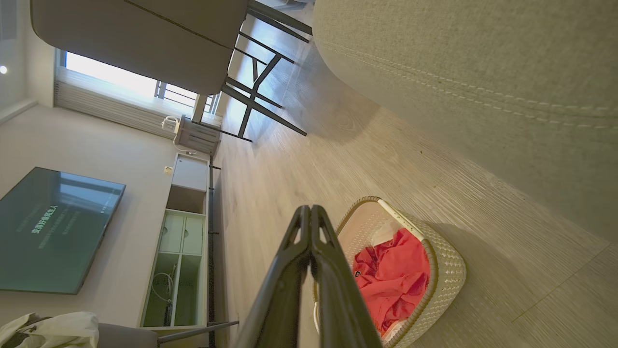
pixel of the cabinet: (x=178, y=251)
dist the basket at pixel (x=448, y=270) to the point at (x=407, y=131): 0.37 meters
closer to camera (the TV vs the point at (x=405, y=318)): The point at (x=405, y=318)
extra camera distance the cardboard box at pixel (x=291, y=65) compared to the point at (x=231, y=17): No cardboard box visible
